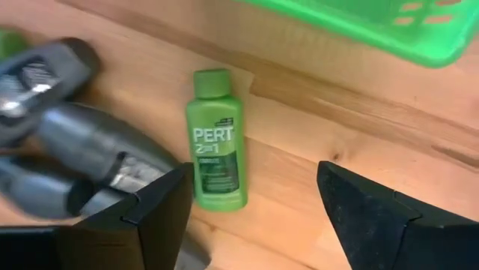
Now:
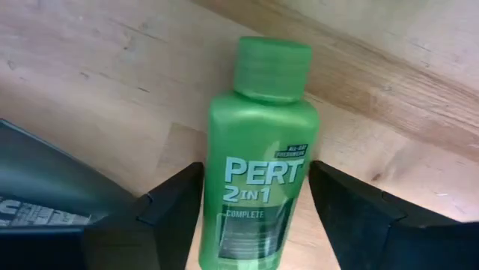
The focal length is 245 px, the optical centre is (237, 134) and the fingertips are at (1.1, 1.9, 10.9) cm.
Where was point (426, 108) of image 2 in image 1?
[358, 111]
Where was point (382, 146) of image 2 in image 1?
[334, 135]
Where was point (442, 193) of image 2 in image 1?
[386, 169]
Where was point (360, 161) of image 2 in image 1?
[318, 144]
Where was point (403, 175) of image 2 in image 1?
[354, 156]
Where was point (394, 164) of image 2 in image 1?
[346, 148]
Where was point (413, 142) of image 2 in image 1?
[355, 133]
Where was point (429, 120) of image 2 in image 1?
[363, 119]
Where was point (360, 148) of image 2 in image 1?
[317, 136]
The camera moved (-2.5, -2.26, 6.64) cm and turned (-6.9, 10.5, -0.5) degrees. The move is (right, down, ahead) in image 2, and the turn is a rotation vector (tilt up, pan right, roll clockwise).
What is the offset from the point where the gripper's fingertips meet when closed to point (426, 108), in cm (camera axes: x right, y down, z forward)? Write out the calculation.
Match in image 1: (358, 111)
Lens distortion: small
Without the rotation = (358, 111) rotated by (6.9, -10.5, 0.5) degrees = (308, 84)
Parallax in x = 308 - 426 = -118 px
Pixels from centre = 308 - 237 = 71 px
Depth = (focal length * move right - pixels from centre * move ahead) / parallax = (245 * (-2.5) - 71 * 6.64) / (-118) = (-612.5 - 471.44) / (-118) = -1083.94 / (-118) = 9.2 cm
Right of the camera = (x - centre x) * depth / focal length = (426 - 237) * 9.2 / 245 = 7.1 cm
Down from the camera = (y - centre y) * depth / focal length = (108 - 134) * 9.2 / 245 = -1.0 cm
From the fingertips = (right, down, depth) - fingertips = (7.1, -1.0, 9.2) - (1.1, 1.9, 10.9) = (6.0, -2.9, -1.7) cm
Between the fingers? no
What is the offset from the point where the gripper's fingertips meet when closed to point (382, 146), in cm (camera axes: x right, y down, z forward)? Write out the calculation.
Match in image 1: (334, 135)
Lens distortion: small
Without the rotation = (334, 135) rotated by (6.9, -10.5, 0.5) degrees = (286, 107)
Parallax in x = 286 - 382 = -96 px
Pixels from centre = 286 - 237 = 49 px
Depth = (focal length * move right - pixels from centre * move ahead) / parallax = (245 * (-2.5) - 49 * 6.64) / (-96) = (-612.5 - 325.36) / (-96) = -937.86 / (-96) = 9.8 cm
Right of the camera = (x - centre x) * depth / focal length = (382 - 237) * 9.8 / 245 = 5.8 cm
Down from the camera = (y - centre y) * depth / focal length = (146 - 134) * 9.8 / 245 = 0.5 cm
From the fingertips = (right, down, depth) - fingertips = (5.8, 0.5, 9.8) - (1.1, 1.9, 10.9) = (4.7, -1.4, -1.1) cm
Between the fingers? maybe
